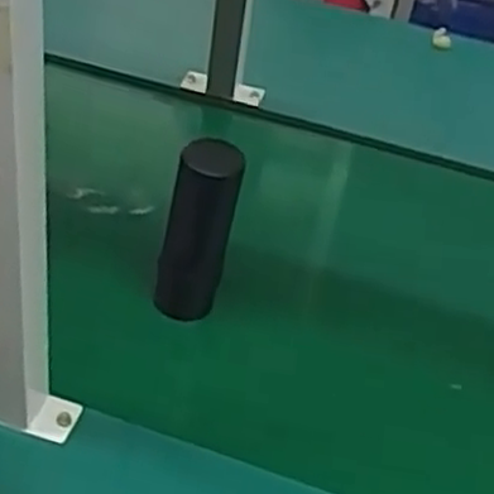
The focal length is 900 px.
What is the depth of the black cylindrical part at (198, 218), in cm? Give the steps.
Edge pixels: (217, 138), (179, 320)
Actual size ~ 16.1 cm
Size in pixels = sqrt((217 - 179)**2 + (320 - 138)**2) = 186 px
Distance = focal length * actual size / size in pixels = 900 * 16.1 / 186 = 77.9 cm
